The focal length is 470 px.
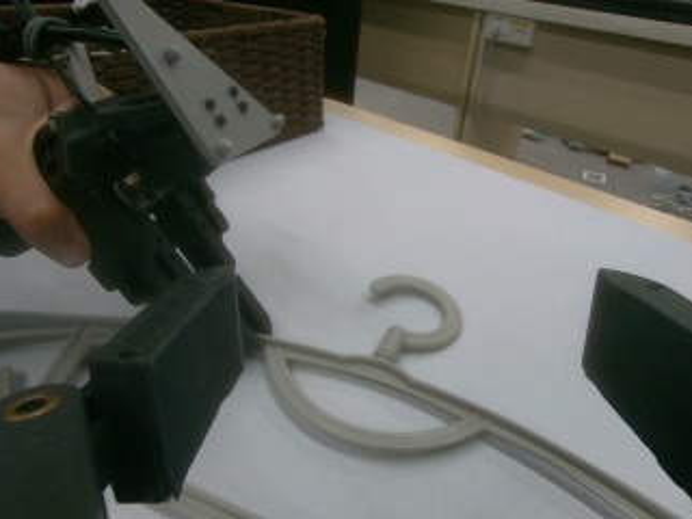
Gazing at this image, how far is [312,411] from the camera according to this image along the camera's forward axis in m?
0.233

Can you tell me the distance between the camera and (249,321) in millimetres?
267

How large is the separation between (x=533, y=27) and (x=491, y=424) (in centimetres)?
168.1

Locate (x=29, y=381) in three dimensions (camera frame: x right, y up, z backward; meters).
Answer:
(-0.160, -0.062, -0.244)

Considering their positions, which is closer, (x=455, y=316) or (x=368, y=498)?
(x=368, y=498)

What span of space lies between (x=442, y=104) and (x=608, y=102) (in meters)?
0.647

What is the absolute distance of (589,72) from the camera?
150.1cm

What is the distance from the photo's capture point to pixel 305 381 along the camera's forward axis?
251 millimetres

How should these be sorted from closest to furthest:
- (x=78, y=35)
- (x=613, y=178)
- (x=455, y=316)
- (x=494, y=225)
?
(x=78, y=35) < (x=455, y=316) < (x=494, y=225) < (x=613, y=178)

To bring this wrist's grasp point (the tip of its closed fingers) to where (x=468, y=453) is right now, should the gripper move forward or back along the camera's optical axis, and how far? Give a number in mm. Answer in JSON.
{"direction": "forward", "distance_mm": 106}

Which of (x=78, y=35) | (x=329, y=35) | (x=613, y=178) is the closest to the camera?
(x=78, y=35)

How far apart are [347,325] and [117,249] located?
136mm

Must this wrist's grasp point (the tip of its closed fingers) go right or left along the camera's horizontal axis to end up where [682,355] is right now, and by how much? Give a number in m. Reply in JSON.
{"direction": "right", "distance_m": 0.040}

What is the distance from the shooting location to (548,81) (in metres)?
1.601

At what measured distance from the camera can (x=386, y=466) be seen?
212mm

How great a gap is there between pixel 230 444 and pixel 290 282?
126 millimetres

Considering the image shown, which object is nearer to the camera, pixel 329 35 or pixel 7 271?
pixel 7 271

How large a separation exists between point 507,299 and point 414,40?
1.810 m

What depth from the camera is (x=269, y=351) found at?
265 millimetres

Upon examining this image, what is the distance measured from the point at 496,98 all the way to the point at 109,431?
190.6 cm

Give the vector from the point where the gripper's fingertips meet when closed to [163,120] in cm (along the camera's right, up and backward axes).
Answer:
(-8.9, 6.4, -8.5)

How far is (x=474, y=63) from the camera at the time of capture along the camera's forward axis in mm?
1733

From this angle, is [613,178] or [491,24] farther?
[613,178]

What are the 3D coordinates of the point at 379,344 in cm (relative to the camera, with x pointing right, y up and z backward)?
(2.0, -5.0, -27.2)

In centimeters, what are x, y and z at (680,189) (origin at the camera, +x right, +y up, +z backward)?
(150.9, 31.7, -203.4)

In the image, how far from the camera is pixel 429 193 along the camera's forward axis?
1.450 feet

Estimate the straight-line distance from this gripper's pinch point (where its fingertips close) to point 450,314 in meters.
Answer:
0.194
